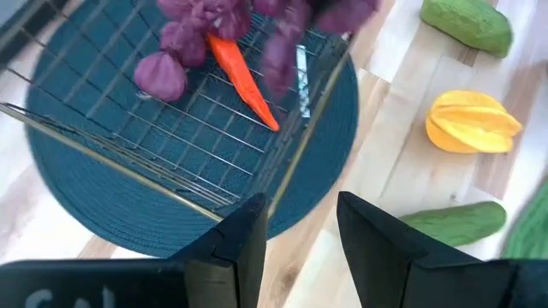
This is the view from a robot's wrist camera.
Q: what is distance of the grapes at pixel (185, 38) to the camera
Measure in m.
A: 0.285 metres
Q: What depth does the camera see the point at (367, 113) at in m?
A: 0.340 metres
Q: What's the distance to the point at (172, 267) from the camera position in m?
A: 0.035 metres
